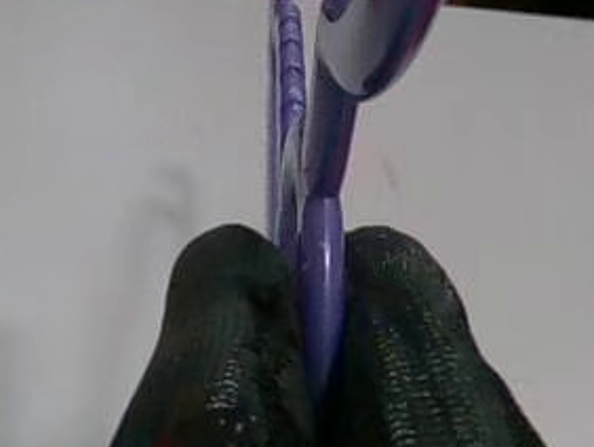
Q: Pixel (342,57) — depth? Use inches. Answer in JSON.
A: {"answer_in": 2.5}
Q: how far away is pixel (300,342) from the camera in this shot
Use inches. Answer in JSON.
A: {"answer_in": 2.9}
Q: What's the camera's distance to pixel (137,401)? Use inches. Answer in JSON.
A: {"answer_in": 2.7}
Q: Range to pixel (342,270)? Use inches. Answer in JSON.
A: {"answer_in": 3.2}
Q: Can you tell how far pixel (102,346) is from the camera? Use inches. Answer in JSON.
A: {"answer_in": 11.3}
Q: How far apart, point to point, are pixel (224,401) and pixel (342,270)? Use inches. Answer in JSON.
A: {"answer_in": 0.9}
Q: How far is pixel (394,435) from me, looking through this camera? Use inches. Answer in JSON.
A: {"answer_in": 2.5}
